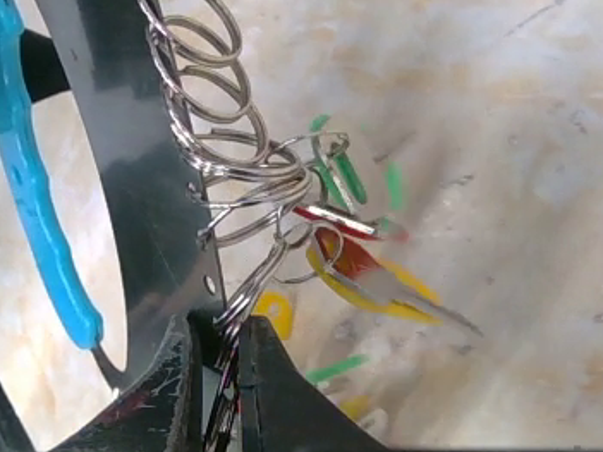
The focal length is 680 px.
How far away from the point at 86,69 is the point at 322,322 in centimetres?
12.5

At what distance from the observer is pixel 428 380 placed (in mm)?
218

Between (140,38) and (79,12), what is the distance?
2.5 cm

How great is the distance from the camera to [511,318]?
0.674ft

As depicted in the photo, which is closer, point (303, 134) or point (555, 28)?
point (555, 28)

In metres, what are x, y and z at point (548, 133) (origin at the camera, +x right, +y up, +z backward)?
(0.074, 0.028, -0.209)

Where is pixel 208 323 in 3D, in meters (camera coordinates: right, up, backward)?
(-0.019, -0.019, -0.133)

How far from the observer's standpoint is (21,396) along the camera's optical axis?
1.160 feet

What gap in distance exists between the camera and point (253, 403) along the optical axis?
9.3cm

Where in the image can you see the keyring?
(122, 110)

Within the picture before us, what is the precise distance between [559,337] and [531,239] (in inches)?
1.17

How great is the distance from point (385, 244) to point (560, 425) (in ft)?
0.258

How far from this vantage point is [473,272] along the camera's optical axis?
8.45 inches

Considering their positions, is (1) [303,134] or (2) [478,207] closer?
(2) [478,207]

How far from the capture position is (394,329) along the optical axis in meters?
0.227

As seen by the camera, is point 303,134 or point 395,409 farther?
point 303,134

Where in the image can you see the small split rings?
[191,7]

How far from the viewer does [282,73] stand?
277mm

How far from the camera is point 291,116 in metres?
0.271
